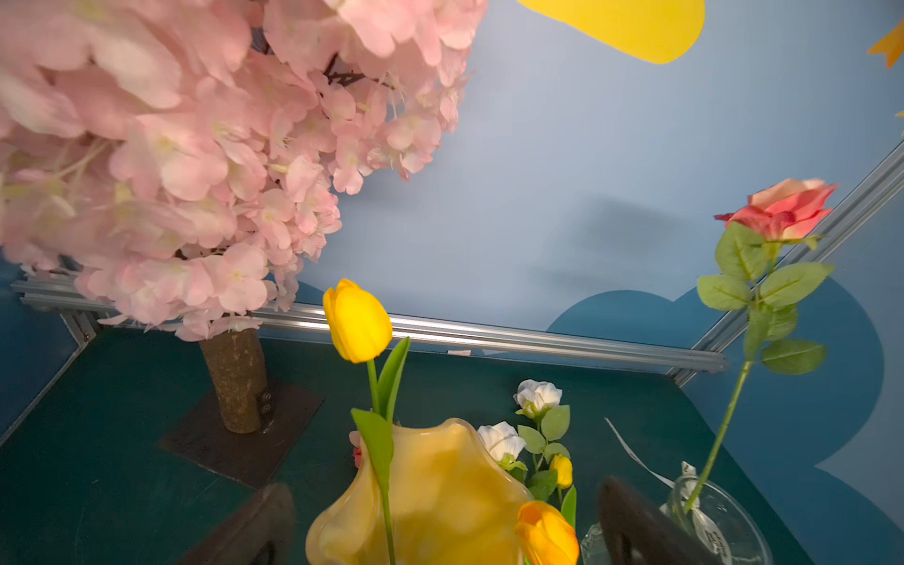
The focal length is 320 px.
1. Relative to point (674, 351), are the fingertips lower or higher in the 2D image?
Lower.
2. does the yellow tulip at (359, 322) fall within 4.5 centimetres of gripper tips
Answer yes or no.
No.
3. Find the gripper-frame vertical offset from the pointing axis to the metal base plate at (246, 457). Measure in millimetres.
247 millimetres down.
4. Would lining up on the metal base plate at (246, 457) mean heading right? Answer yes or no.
No.
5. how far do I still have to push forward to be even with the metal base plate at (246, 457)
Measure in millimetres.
Approximately 203 millimetres.
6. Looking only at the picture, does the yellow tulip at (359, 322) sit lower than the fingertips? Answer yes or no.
No.
